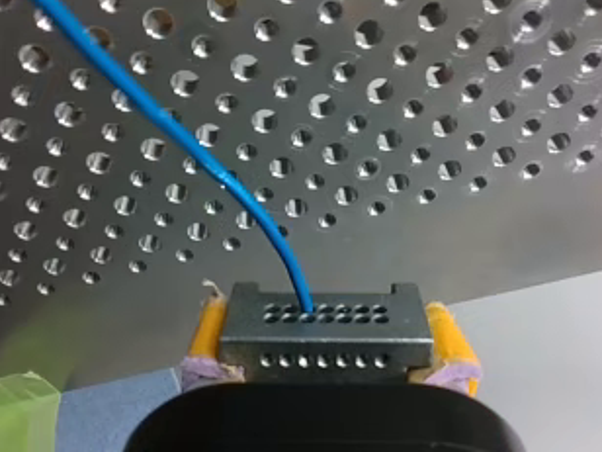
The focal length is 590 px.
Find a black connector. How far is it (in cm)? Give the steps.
Location: (323, 345)
Edges: (221, 333), (430, 333)
Span in the image = 430 - 221 = 209 px
True span ~ 4.0 cm
Depth = focal length * true span / span in the image = 590 * 4.0 / 209 = 11.3 cm
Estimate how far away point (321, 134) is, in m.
0.206
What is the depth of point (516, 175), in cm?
22.6
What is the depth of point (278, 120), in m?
0.201
